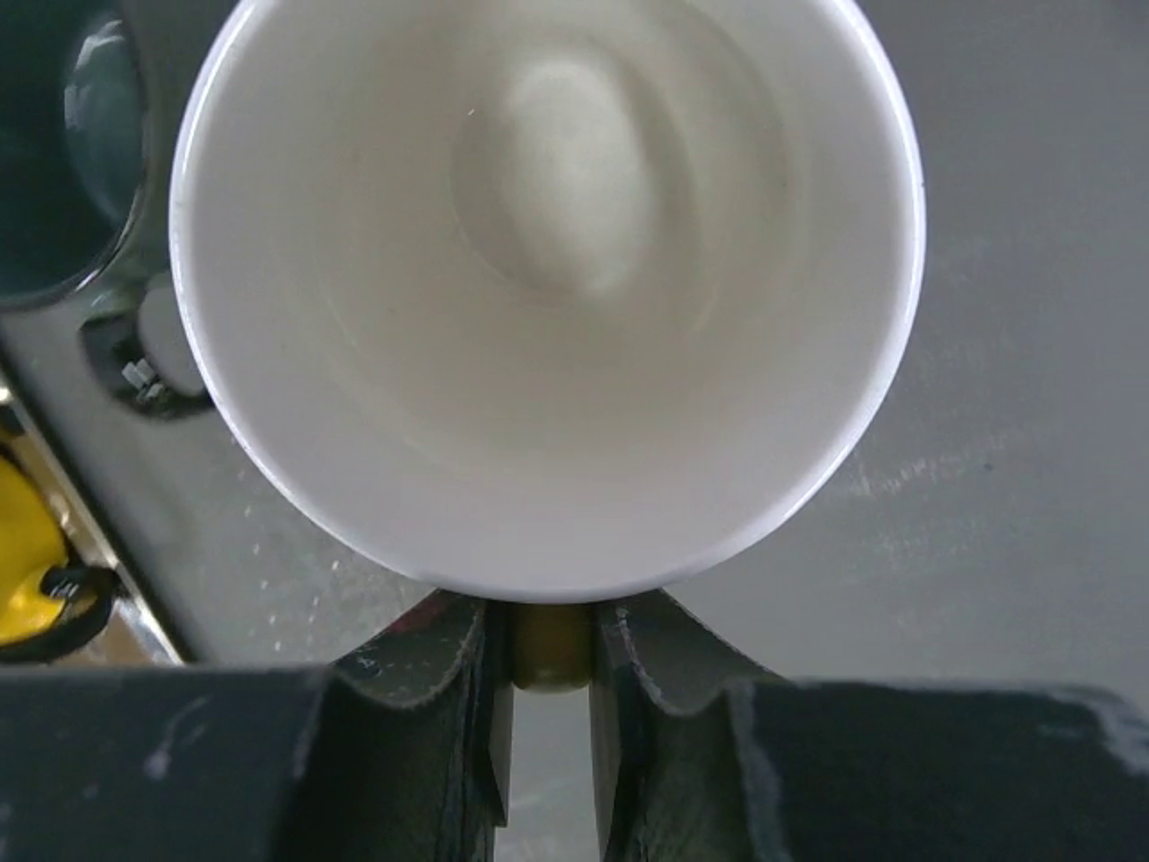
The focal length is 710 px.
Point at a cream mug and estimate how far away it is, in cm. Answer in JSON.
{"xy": [548, 279], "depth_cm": 14.4}
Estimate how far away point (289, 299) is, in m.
0.097
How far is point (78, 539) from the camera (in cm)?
26.3
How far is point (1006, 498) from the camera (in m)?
0.233
